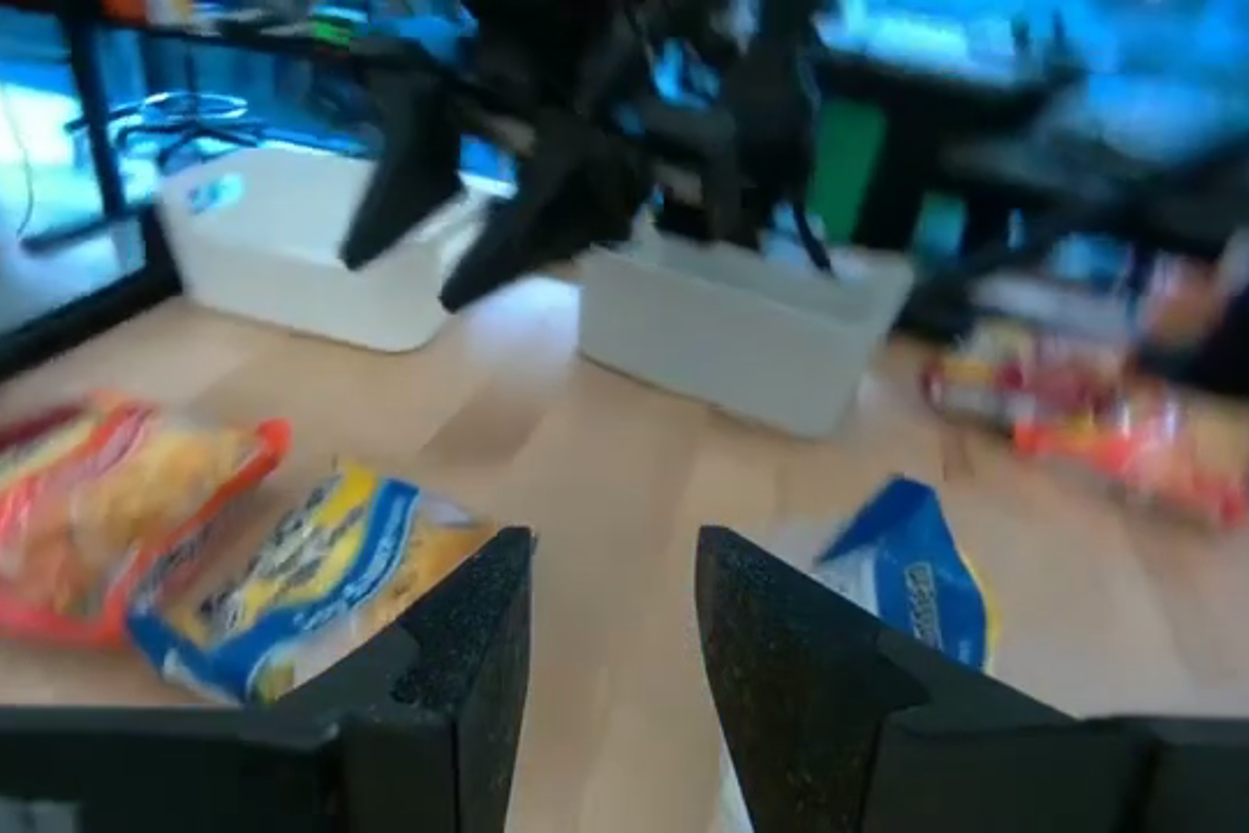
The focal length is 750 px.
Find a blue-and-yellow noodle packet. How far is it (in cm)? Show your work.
Location: (290, 605)
Opposite edges: (174, 682), (431, 493)
Apparent size = √((431 - 174)² + (682 - 493)²) = 319 px
Physical size ≈ 12.4 cm
Depth = focal length × physical size / apparent size = 750 × 12.4 / 319 = 29.2 cm
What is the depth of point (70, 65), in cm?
264.1
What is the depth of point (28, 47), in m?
3.596
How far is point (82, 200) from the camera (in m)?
2.896
